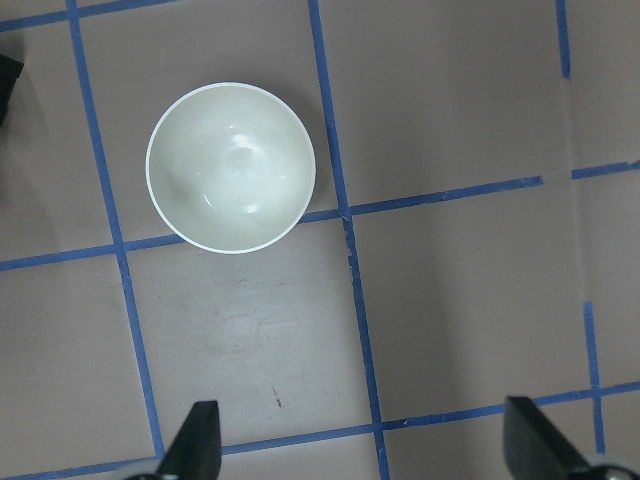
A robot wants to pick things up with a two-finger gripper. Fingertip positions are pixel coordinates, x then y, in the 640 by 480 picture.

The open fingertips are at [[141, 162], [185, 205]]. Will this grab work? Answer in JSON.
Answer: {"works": false, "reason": "slips"}

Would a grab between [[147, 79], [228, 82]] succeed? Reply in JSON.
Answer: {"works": false, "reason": "finger_hits_object"}

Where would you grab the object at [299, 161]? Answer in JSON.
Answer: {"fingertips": [[244, 144], [260, 81]]}

